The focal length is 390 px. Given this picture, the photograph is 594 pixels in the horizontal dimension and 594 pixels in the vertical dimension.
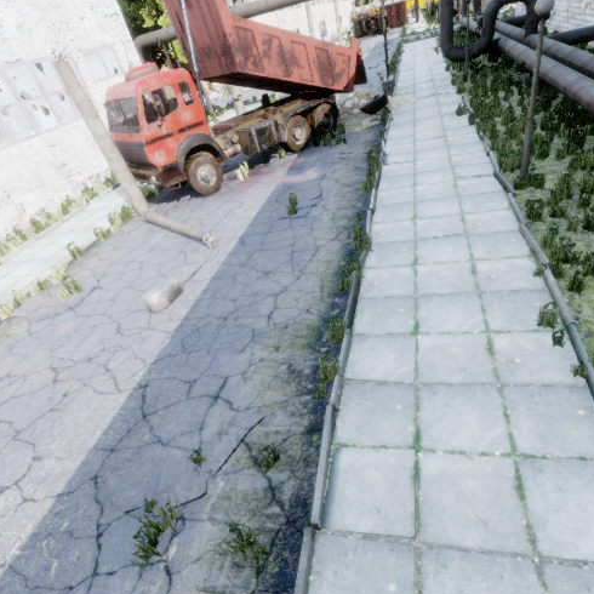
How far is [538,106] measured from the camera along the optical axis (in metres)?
12.9

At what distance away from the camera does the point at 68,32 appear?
731 inches

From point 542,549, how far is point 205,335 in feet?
18.5

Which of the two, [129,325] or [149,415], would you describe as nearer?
[149,415]

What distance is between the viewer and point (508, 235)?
7489 millimetres

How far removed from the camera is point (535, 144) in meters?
10.1

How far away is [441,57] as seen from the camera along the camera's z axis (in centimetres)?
2803

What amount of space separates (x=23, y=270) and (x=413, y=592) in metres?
13.2

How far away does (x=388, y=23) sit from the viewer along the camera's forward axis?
5932 centimetres

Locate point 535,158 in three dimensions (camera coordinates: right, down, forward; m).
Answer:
(5.93, -3.42, 9.70)

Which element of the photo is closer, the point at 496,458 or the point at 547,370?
the point at 496,458

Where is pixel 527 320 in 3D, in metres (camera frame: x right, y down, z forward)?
(3.36, 0.36, 5.54)

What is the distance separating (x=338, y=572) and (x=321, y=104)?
16.1 metres

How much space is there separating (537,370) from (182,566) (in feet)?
15.4

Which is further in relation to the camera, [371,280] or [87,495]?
[371,280]

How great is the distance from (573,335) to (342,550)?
397 centimetres

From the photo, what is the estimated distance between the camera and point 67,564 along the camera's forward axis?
13.6ft

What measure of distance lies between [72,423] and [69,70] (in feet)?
33.7

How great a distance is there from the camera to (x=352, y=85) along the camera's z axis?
53.6 ft

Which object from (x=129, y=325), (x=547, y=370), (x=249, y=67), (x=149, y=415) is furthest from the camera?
(x=249, y=67)

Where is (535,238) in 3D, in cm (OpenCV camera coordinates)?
(446, -108, 722)

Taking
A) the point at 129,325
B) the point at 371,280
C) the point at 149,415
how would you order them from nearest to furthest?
the point at 149,415 → the point at 371,280 → the point at 129,325

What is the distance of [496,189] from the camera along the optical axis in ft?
30.3
